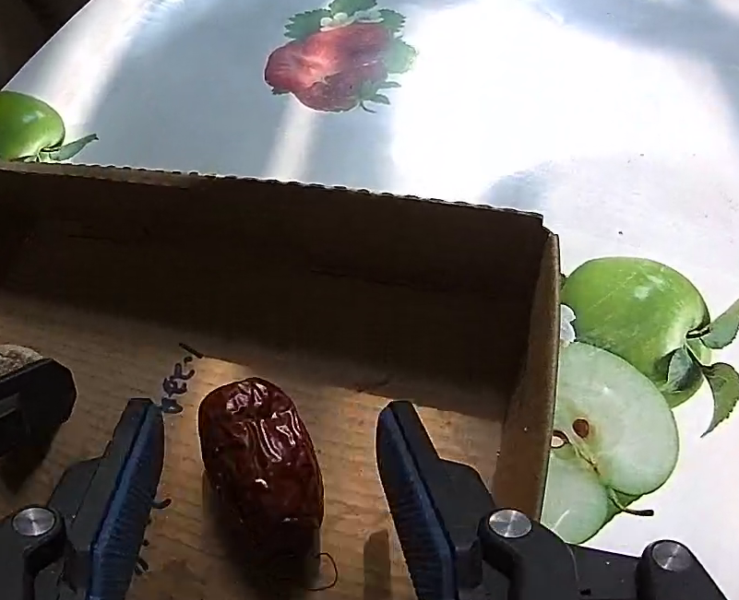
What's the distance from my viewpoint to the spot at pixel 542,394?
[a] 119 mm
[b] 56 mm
[a]
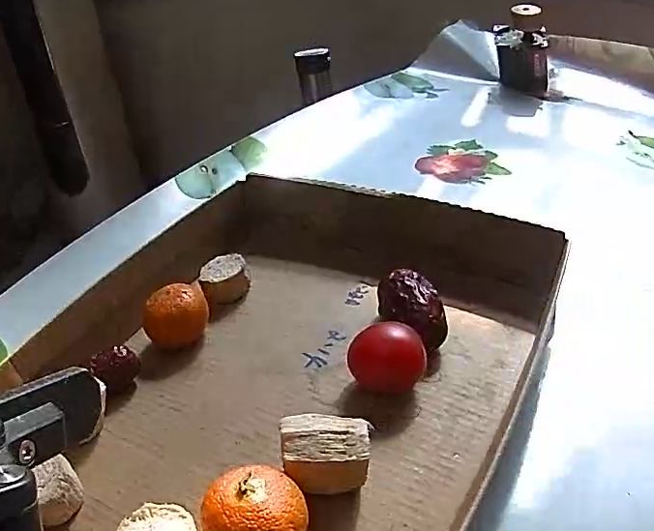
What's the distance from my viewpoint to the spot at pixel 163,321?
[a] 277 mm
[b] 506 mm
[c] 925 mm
[a]
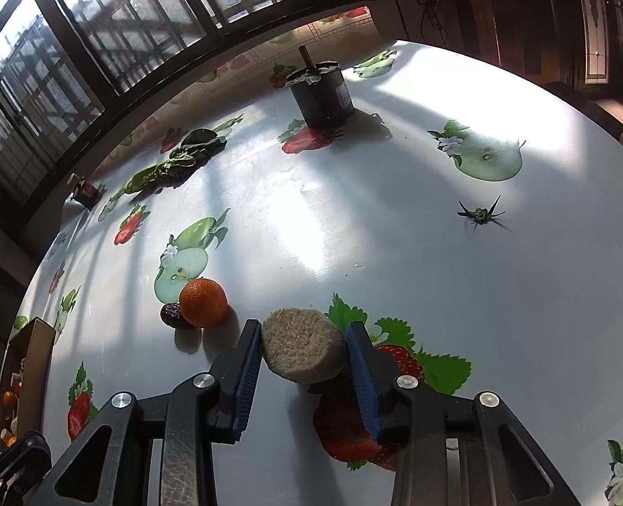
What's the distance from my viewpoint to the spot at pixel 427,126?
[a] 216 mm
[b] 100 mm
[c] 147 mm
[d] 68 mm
[a]
